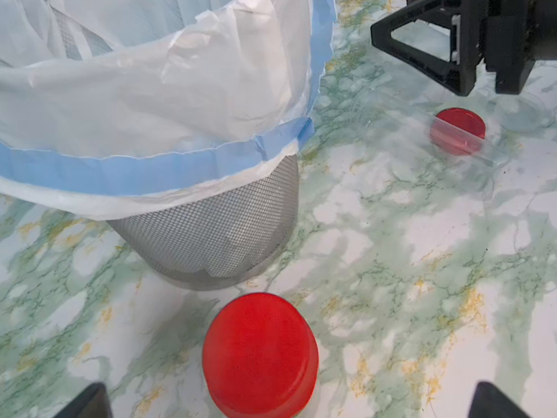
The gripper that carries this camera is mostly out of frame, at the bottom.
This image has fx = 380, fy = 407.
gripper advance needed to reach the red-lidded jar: 10 centimetres
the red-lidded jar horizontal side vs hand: Left
